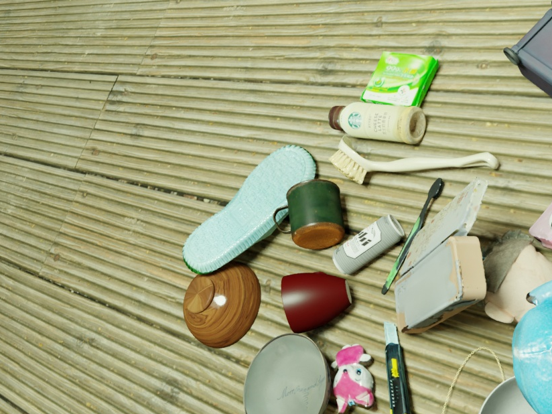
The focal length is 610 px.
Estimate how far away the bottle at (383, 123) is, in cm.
96.9
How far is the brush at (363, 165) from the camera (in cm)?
91.5
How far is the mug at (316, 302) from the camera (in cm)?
90.6
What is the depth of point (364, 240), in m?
0.880
